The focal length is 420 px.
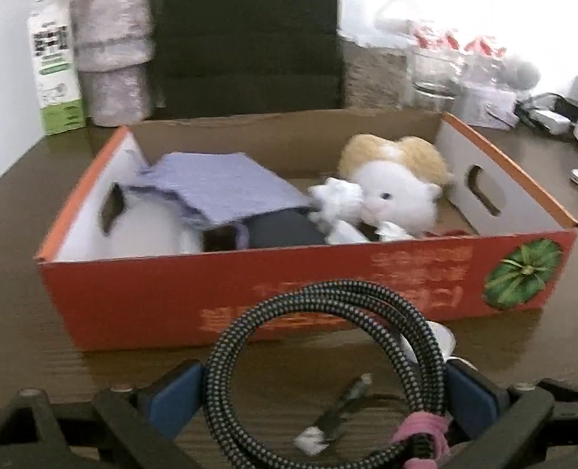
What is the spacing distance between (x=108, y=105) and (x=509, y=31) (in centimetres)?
71.4

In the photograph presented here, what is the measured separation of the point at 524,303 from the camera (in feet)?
0.859

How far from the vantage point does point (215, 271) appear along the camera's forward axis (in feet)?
0.696

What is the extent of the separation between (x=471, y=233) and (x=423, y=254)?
6.17 inches

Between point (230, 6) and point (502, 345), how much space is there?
538 millimetres

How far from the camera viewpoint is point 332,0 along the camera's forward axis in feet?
1.731

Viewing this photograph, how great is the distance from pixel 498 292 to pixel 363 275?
10.0 cm

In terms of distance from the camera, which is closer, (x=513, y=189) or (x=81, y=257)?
(x=81, y=257)

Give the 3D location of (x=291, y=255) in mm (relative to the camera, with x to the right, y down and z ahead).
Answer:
(1, 10, 212)

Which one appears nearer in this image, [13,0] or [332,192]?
[332,192]

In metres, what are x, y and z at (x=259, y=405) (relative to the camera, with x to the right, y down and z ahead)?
(-0.017, 0.092, 0.215)

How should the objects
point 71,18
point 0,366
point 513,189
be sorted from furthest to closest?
point 71,18 > point 513,189 > point 0,366

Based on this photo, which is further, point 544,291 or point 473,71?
point 473,71

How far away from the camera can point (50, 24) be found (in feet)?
1.732

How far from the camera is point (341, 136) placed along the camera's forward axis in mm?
422

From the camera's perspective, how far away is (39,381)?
0.225 m

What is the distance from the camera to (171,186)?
262 mm

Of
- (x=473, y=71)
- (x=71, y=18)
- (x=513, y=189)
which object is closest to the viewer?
(x=513, y=189)

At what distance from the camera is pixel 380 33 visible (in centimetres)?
61.2

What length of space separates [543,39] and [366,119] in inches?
21.86

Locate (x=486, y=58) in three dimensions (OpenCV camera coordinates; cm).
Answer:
(33.7, -31.6, 63.8)

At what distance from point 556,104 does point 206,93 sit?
0.667 meters

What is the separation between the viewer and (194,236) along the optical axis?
25.7 cm
